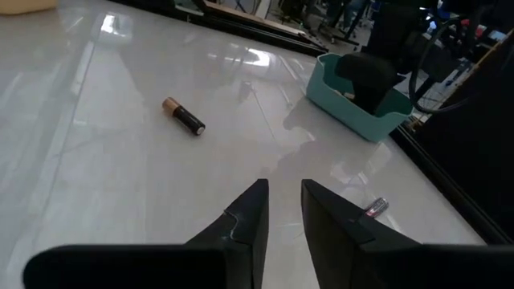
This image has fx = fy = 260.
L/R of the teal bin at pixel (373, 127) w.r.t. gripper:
right
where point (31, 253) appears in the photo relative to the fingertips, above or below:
below
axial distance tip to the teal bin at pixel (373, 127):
25 centimetres
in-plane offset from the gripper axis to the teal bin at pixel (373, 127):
right: 15 centimetres and down: 5 centimetres
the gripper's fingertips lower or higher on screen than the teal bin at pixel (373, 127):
lower
